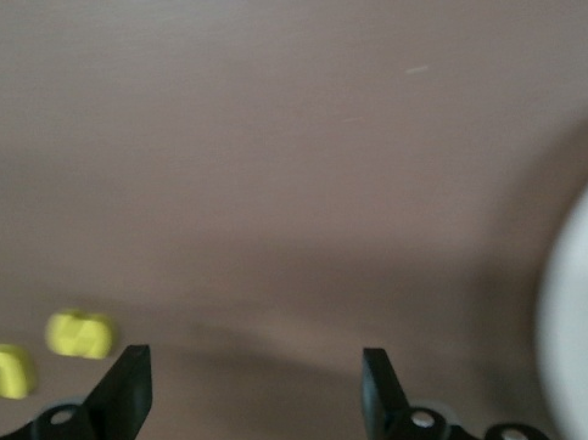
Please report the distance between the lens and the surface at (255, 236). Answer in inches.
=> It's about 8.3 inches away.
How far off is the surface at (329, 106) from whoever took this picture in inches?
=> Looks like 7.9 inches.
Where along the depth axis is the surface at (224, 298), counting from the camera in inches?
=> It's 8.6 inches away.
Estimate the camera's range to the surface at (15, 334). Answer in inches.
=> Estimated at 8.8 inches.
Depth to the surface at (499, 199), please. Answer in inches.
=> The depth is 8.1 inches.
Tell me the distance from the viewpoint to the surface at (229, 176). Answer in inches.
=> Roughly 8.2 inches from the viewpoint.
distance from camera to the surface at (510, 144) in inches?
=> Its depth is about 7.9 inches.
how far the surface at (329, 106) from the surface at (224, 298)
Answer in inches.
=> About 3.9 inches apart.
